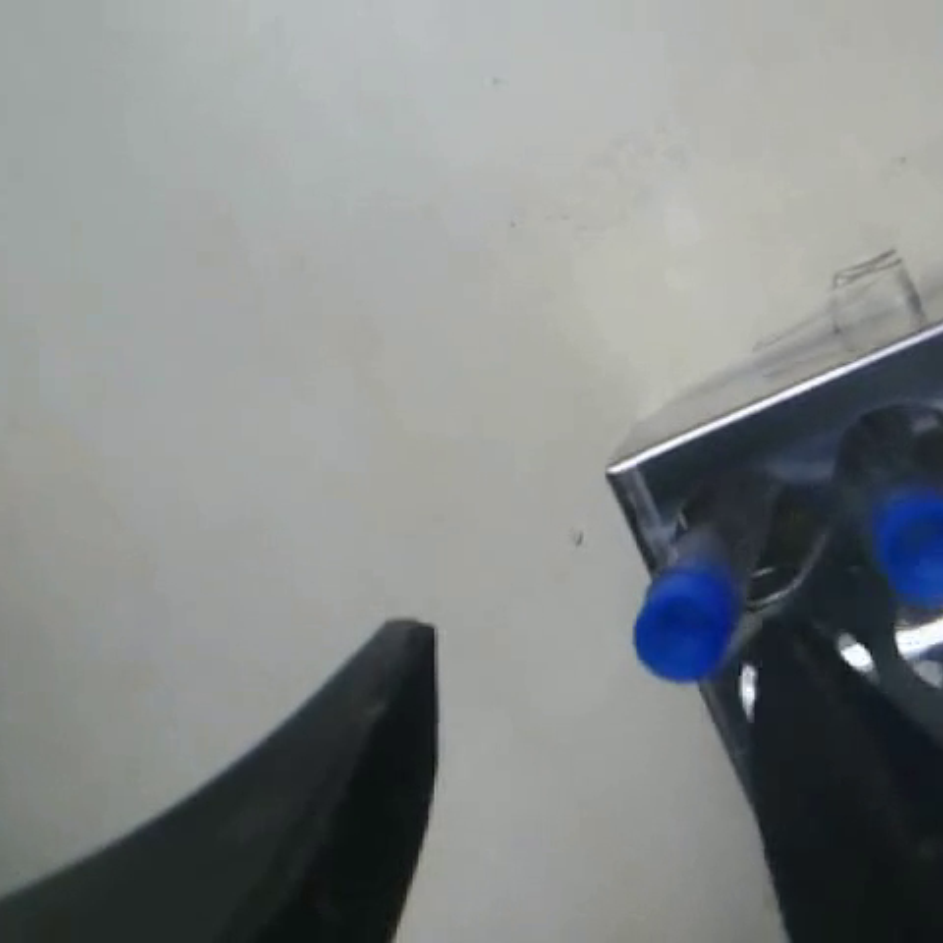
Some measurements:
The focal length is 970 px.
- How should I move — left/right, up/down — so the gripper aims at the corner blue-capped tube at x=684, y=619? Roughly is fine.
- Right 10mm / up 14mm.
